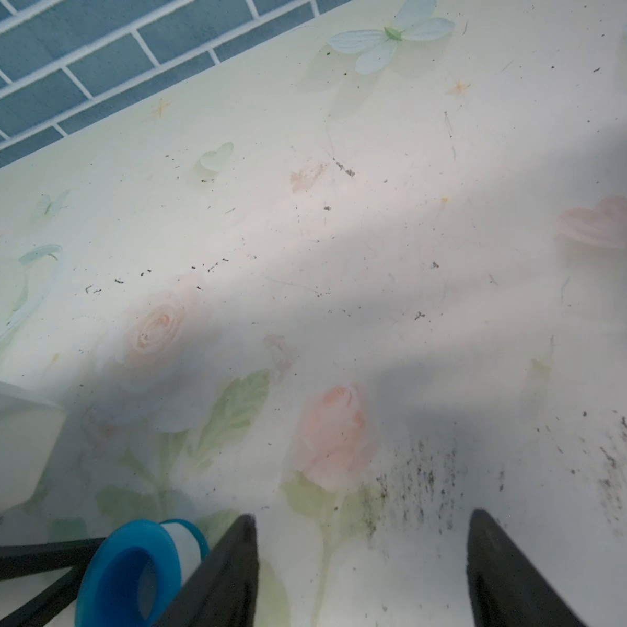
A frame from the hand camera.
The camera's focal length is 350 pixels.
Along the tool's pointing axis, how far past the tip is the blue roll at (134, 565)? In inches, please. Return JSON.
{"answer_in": 1.6}
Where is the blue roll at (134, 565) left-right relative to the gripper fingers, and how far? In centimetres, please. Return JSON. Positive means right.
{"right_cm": -10.7}
